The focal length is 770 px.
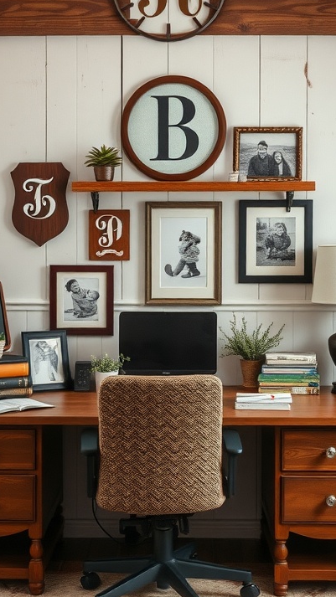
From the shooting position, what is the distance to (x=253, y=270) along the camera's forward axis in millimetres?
3348

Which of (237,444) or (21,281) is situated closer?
(237,444)

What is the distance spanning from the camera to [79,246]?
335 centimetres

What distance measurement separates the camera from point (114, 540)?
3.38 m

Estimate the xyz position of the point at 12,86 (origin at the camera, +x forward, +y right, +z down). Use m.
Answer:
(3.31, -0.67, -0.91)

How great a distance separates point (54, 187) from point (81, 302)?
0.51 m

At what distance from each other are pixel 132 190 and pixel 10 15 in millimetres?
927

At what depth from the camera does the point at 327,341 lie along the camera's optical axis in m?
3.35

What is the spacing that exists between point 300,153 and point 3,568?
204cm

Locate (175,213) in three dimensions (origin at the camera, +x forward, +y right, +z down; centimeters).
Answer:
(334, 3, -37)

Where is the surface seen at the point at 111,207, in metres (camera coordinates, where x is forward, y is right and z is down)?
(3.35, -0.25, -0.40)

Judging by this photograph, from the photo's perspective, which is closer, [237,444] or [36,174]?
[237,444]

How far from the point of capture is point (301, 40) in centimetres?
329

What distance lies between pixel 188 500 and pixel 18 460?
0.66 m

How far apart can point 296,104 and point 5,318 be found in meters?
1.54

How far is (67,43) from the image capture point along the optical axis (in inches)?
130

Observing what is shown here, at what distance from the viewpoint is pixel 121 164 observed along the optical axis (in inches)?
130

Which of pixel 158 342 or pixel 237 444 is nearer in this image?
pixel 237 444

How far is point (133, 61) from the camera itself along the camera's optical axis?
3305mm

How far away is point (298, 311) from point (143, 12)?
145cm

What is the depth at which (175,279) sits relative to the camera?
3349mm
